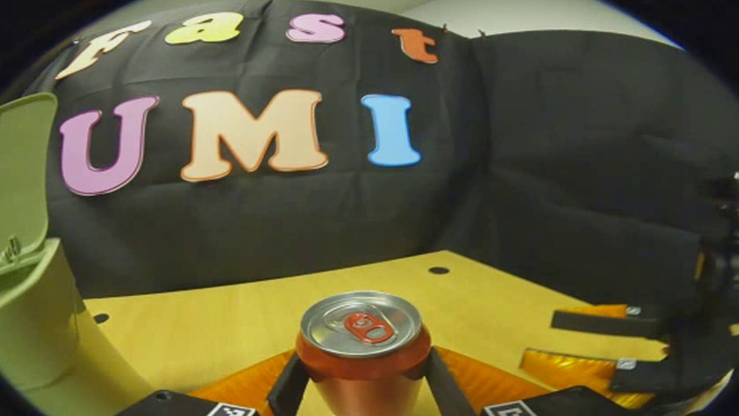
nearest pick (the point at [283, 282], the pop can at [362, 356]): the pop can at [362, 356]
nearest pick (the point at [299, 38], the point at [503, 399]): the point at [503, 399]
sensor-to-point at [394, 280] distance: 691 millimetres
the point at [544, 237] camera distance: 701 millimetres
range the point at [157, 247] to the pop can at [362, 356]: 688 millimetres
